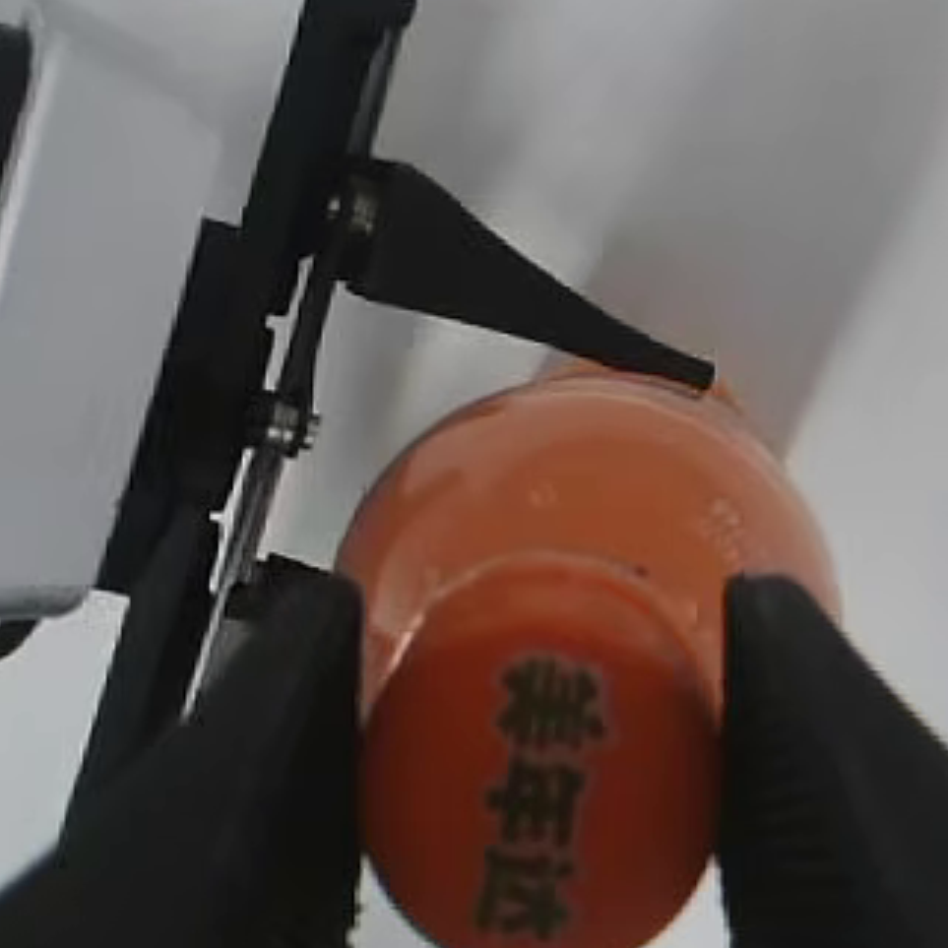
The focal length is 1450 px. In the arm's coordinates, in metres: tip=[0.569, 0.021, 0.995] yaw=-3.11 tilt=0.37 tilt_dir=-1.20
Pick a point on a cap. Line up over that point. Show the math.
Cap: at (541, 784)
Going straight down, the gripper lands at: (547, 693)
Gap right in the picture ≈ 0.001 m
Gap up in the picture ≈ -0.003 m
Picture right, in the arm's axes = (cos(yaw), sin(yaw)) = (cos(-3.11), sin(-3.11)) = (-1.000, -0.032)
Picture up, in the arm's axes = (-sin(yaw), cos(yaw)) = (0.032, -1.000)
Move = gap right * picture right + gap up * picture up = 0.001 * (-1.000, -0.032) + (-0.003) * (0.032, -1.000) = (-0.001, 0.003) m
Goal = tip + move = (0.569, 0.021) + (-0.001, 0.003) = (0.568, 0.024) m
Length of the move = sqrt((-0.001)^2 + 0.003^2) = 0.003 m
Lined up already (within 0.02 m)? 0.003 < 0.02, so yes
